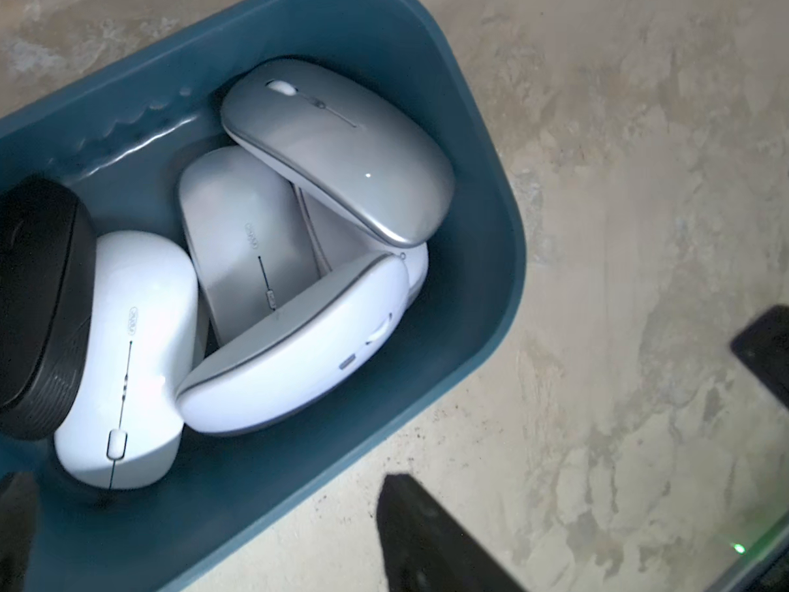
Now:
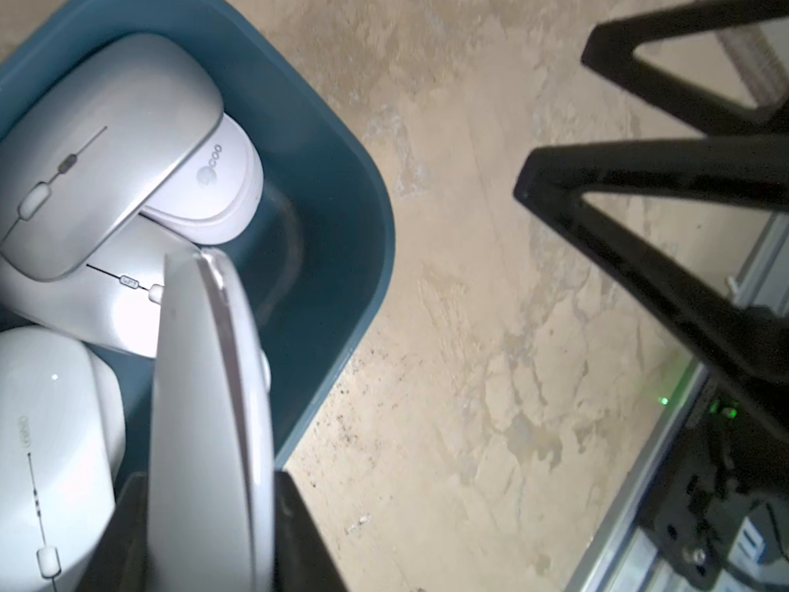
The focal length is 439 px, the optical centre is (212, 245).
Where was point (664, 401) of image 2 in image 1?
[741, 549]
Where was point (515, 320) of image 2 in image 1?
[606, 418]
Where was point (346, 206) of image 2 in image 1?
[480, 262]
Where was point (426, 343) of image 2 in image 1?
[510, 415]
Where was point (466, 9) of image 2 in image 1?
[632, 92]
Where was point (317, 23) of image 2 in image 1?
[480, 72]
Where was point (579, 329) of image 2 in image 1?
[670, 448]
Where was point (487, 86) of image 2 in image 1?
[634, 175]
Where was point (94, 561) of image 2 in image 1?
on the gripper
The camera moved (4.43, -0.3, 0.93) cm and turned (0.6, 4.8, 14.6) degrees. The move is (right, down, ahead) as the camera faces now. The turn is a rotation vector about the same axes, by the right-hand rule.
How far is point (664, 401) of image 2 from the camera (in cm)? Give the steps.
Match in image 1: (741, 549)
Lens distortion: small, but non-square pixels can throw off triangulation
Depth by eye ≈ 32.4 cm
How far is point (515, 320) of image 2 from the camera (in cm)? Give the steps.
Match in image 1: (606, 418)
Lens distortion: small, but non-square pixels can throw off triangulation
Depth by eye ≈ 28.9 cm
